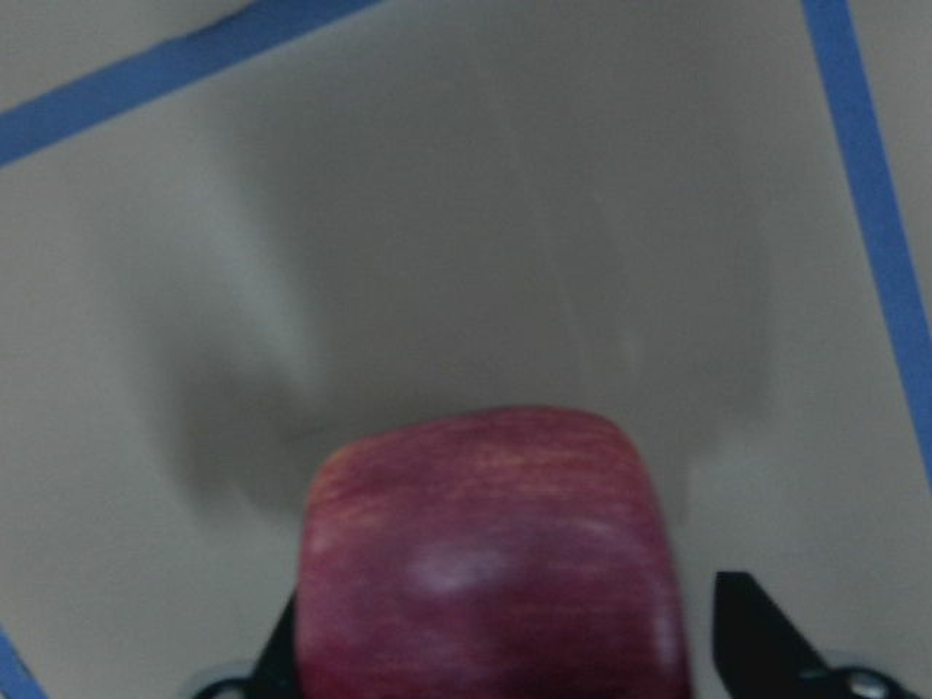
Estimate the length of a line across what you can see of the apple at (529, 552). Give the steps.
Real size ≈ 6.9 cm
Edges: (302, 552), (669, 552)
Size in the image = 669 - 302 = 367 px
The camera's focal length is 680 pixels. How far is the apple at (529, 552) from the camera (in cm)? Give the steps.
Depth = focal length * real size / size in the image = 680 * 6.9 / 367 = 12.8 cm
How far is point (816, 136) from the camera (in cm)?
15.5
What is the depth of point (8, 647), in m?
0.167
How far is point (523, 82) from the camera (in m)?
0.147
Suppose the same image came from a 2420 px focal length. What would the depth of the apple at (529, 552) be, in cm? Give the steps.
Depth = focal length * real size / size in the image = 2420 * 6.9 / 367 = 45.5 cm
